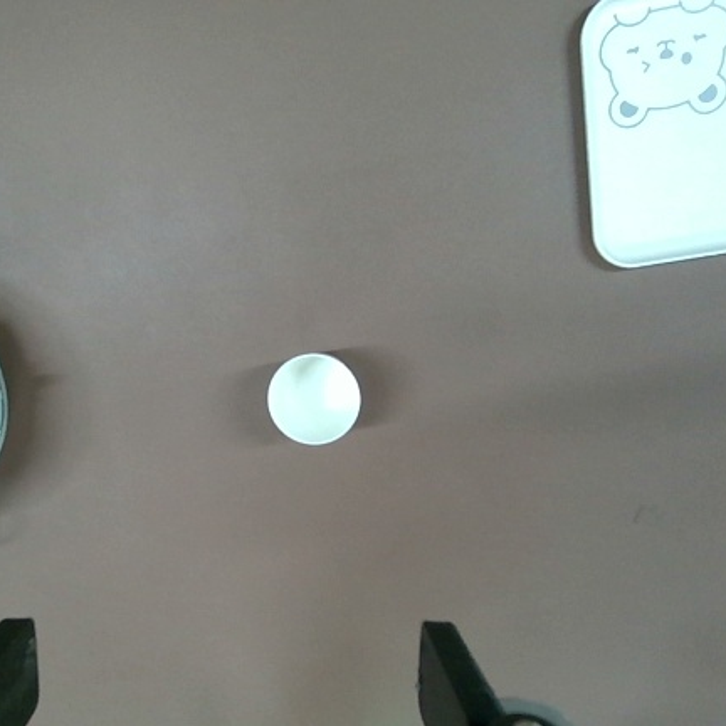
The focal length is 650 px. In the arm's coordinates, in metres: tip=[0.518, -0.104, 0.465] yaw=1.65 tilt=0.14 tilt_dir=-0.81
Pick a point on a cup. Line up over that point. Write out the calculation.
Cup: pixel (315, 394)
Where the gripper would land: (309, 397)
Error right in the image ≈ 0.005 m
Error up in the image ≈ 0.003 m
Image right, in the arm's axes = (cos(yaw), sin(yaw)) = (cos(1.65), sin(1.65)) = (-0.079, 0.997)
Image up, in the arm's axes = (-sin(yaw), cos(yaw)) = (-0.997, -0.079)
Move = error right × image right + error up × image up = 0.005 × (-0.079, 0.997) + 0.003 × (-0.997, -0.079) = (-0.003, 0.005) m
Target = tip + move = (0.518, -0.104) + (-0.003, 0.005) = (0.515, -0.099) m
Distance to move = √((-0.003)² + 0.005²) = 0.006 m
Lined up to begin with (within 0.02 m)? 0.006 < 0.02, so yes
